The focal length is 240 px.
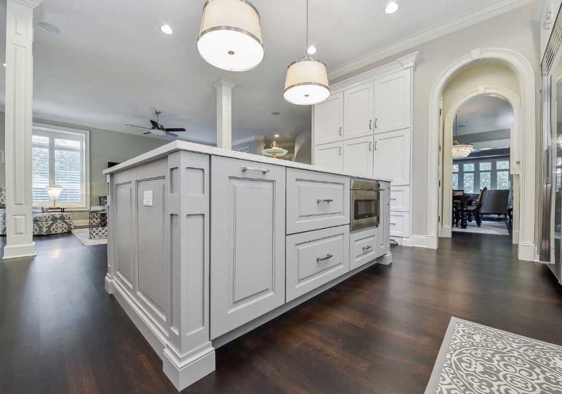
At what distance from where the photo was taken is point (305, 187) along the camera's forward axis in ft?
4.39

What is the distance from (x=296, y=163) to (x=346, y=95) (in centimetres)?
327

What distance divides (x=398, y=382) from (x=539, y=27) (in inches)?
153

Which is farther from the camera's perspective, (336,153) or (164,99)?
(164,99)

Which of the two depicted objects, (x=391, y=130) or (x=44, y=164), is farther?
(x=44, y=164)

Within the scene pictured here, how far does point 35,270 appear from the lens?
86.9 inches

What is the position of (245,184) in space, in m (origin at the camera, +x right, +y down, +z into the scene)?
(-0.15, -0.05, 1.01)

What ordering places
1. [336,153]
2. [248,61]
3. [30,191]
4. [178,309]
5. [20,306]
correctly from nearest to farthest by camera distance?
[178,309] → [20,306] → [248,61] → [30,191] → [336,153]

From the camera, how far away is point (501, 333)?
113 centimetres

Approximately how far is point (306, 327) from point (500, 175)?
13388mm

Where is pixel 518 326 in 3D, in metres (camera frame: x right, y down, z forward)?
(1.21, 0.66, 1.21)

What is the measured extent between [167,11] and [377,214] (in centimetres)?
339

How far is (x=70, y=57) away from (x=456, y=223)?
8701mm

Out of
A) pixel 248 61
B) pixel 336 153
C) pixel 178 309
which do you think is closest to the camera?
pixel 178 309

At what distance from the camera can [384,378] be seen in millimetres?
862

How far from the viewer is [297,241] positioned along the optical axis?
1293 millimetres

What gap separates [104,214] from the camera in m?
4.63

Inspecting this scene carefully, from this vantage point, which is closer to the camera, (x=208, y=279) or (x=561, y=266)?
(x=208, y=279)

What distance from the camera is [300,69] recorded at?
2461mm

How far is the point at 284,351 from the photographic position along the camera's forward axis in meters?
1.01

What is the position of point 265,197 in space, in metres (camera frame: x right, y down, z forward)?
(-0.07, 0.00, 1.10)

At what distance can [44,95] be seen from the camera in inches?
205

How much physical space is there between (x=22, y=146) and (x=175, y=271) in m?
3.40
